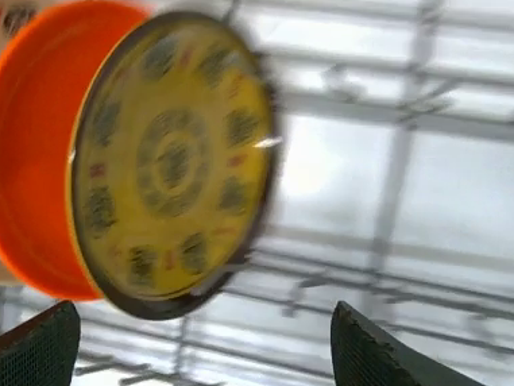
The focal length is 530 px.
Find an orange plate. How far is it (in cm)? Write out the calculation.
Pixel: (38, 83)
Endpoints: (25, 282), (72, 0)
Size in pixels = √((72 − 25)² + (282 − 0)²) = 286 px
Physical size ≈ 12.6 cm
Depth = focal length × physical size ÷ size in pixels = 530 × 12.6 ÷ 286 = 23.3 cm
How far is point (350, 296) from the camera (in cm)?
33.7
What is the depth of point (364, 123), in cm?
32.2
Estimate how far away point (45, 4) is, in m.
0.262
